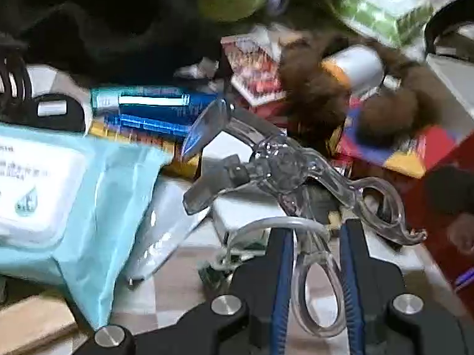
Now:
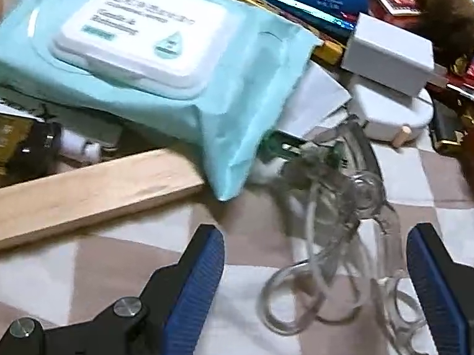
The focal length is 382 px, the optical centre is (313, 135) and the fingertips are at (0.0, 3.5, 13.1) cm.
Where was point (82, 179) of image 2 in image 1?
out of view
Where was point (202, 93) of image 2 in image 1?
[60, 242]
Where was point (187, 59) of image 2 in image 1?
[43, 213]
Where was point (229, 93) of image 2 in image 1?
[82, 238]
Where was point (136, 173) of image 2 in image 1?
[21, 320]
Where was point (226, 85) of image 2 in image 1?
[80, 230]
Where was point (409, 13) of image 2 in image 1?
[272, 100]
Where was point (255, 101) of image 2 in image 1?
[112, 236]
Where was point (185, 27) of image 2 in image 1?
[40, 180]
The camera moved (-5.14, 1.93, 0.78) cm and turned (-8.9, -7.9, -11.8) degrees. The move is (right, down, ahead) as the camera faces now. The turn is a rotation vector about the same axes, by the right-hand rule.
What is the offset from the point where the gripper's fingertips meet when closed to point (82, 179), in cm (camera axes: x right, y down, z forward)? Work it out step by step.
Match in image 1: out of view, so can't triangulate
Depth by eye: about 11.3 cm
Right of the camera: about -7.9 cm
Down from the camera: about 1.5 cm
Offset = (right, down, depth) - fingertips = (-7.9, 1.5, 11.3) - (0.0, 3.5, 13.1) = (-7.9, -2.0, -1.8) cm
Between the fingers? no
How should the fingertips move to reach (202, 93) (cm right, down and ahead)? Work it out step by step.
Match in image 1: (60, 242)
Lens distortion: too large to triangulate
Depth by eye: about 13.7 cm
Right of the camera = (x - centre x) * depth / focal length = (202 - 313) * 13.7 / 382 = -4.0 cm
Down from the camera = (y - centre y) * depth / focal length = (93 - 135) * 13.7 / 382 = -1.5 cm
Offset = (right, down, depth) - fingertips = (-4.0, -1.5, 13.7) - (0.0, 3.5, 13.1) = (-4.0, -5.0, 0.6) cm
Between the fingers? no
